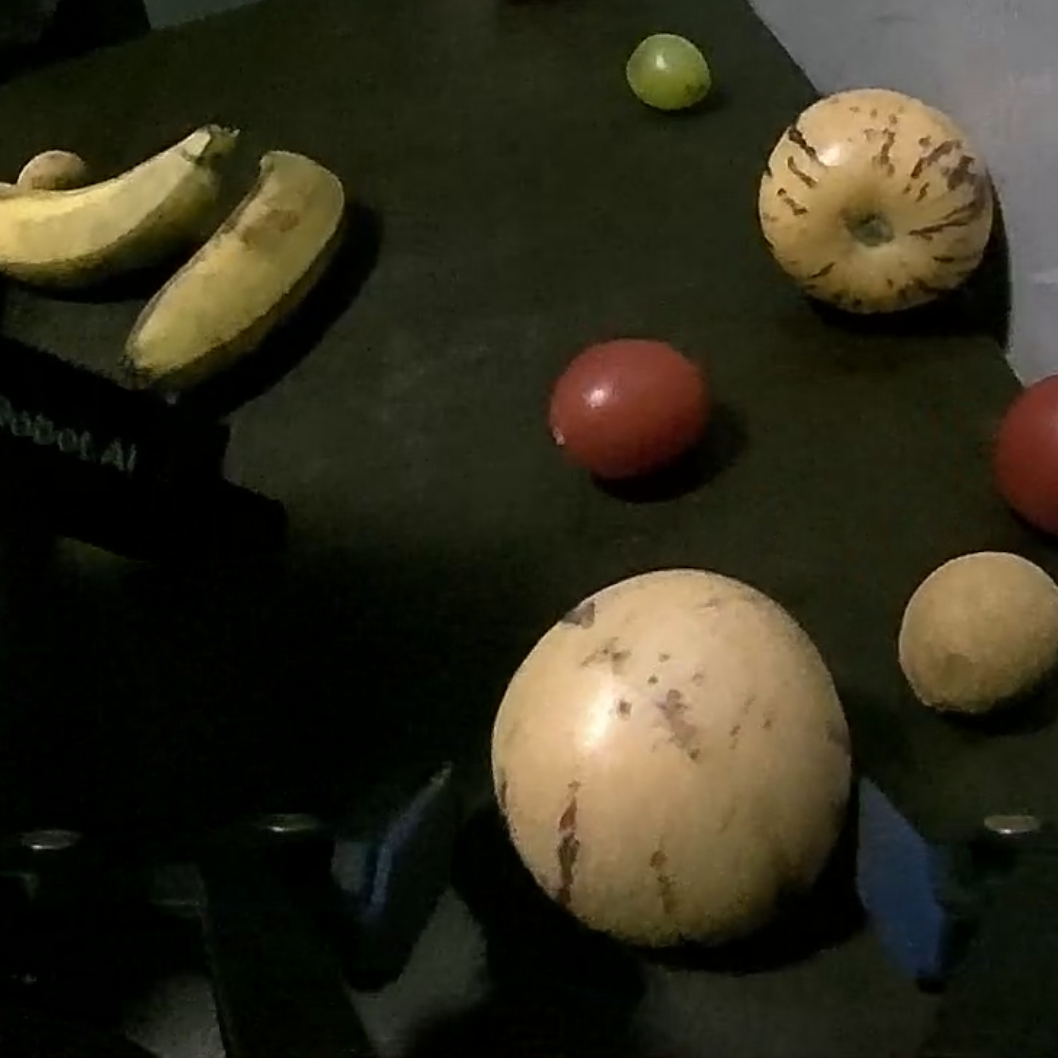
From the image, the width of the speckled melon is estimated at 1.9 inches.
